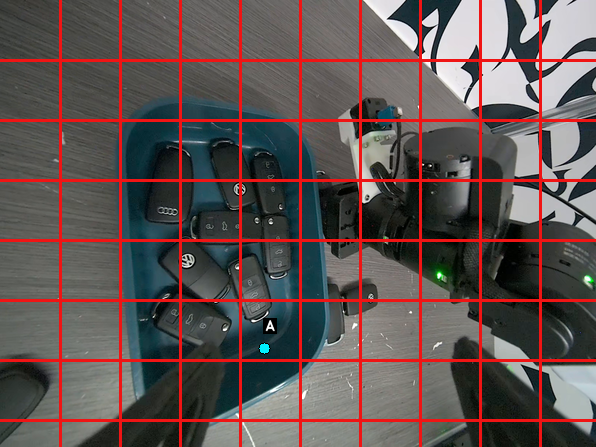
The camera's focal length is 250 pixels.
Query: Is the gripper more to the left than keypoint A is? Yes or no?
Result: no
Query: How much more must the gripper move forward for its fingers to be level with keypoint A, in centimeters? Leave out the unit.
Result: 12.2
